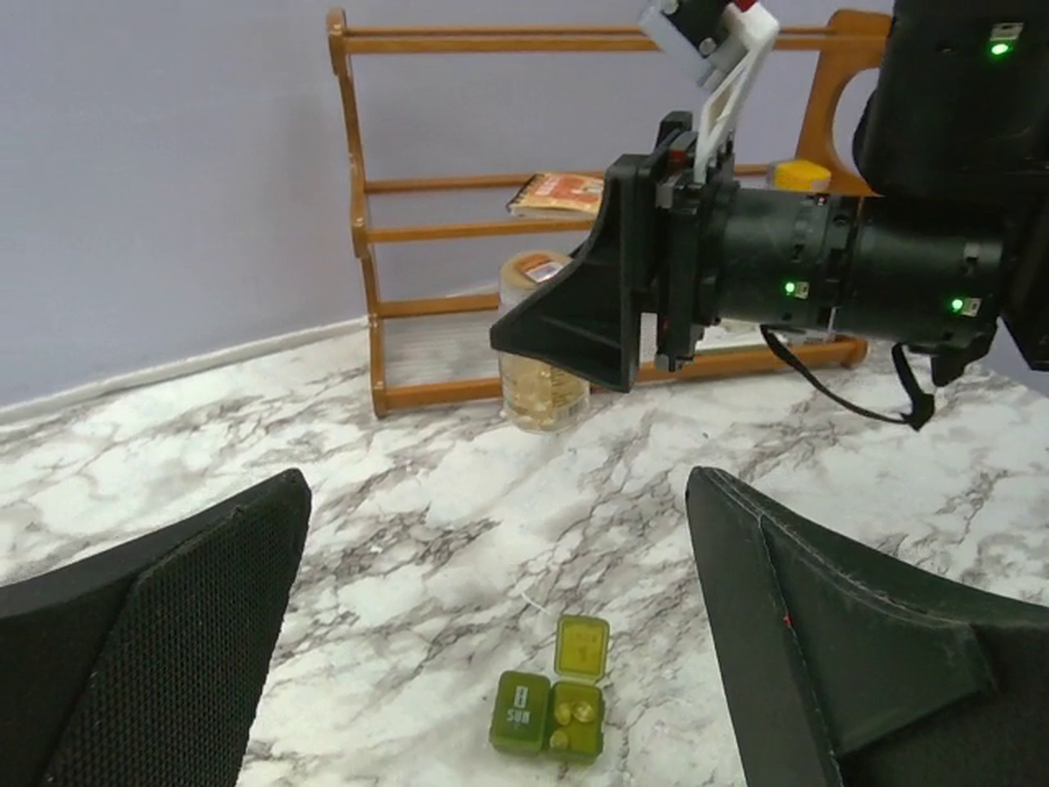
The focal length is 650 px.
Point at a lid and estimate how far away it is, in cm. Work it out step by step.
Position in the image: (581, 659)
Edges: (556, 645), (606, 650)
Apparent span = √((606 − 556)² + (650 − 645)²) = 50 px
Actual span ≈ 2.8 cm
Depth = focal length × actual span / apparent span = 650 × 2.8 / 50 = 36.4 cm
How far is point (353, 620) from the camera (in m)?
0.411
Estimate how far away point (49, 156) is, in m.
0.521
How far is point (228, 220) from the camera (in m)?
0.618
